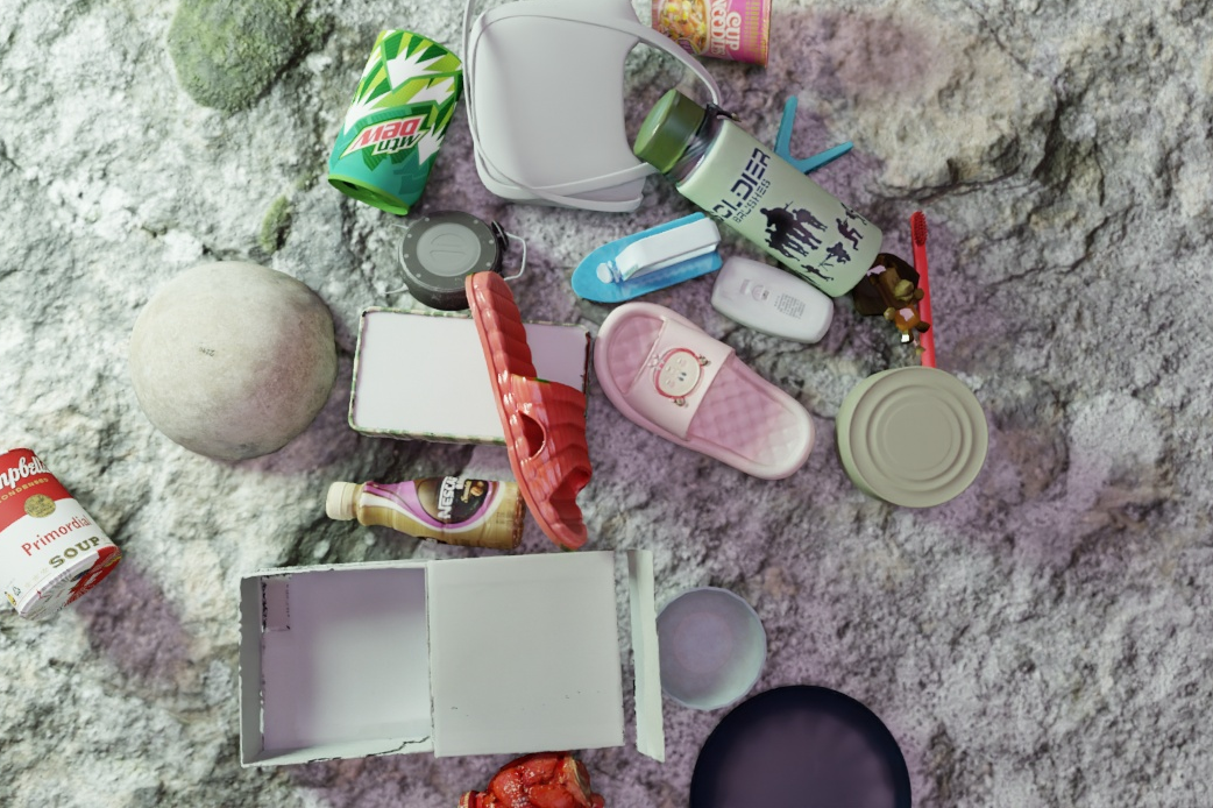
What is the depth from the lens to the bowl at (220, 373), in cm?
91.8
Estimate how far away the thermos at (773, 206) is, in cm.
94.4
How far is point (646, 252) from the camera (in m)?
0.933
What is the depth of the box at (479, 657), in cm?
90.1
